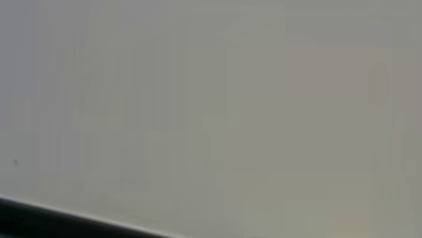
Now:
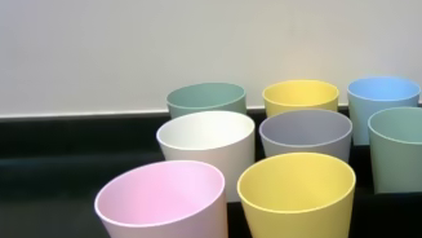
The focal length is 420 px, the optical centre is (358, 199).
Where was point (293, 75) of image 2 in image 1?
out of view
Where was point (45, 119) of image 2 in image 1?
[129, 232]
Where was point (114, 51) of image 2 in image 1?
[205, 197]
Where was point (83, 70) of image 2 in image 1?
[175, 204]
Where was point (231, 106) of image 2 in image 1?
out of view
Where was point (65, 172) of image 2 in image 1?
out of view
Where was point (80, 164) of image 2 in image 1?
out of view
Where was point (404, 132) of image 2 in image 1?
out of view
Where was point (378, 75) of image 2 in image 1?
out of view
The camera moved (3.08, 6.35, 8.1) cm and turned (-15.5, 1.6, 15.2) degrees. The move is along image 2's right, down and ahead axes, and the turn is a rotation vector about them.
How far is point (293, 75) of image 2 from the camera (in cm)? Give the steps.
Match in image 1: out of view, so can't triangulate
Estimated depth ≈ 44.7 cm
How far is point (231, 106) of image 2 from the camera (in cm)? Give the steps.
Match in image 1: out of view, so can't triangulate
Estimated depth ≈ 37.5 cm
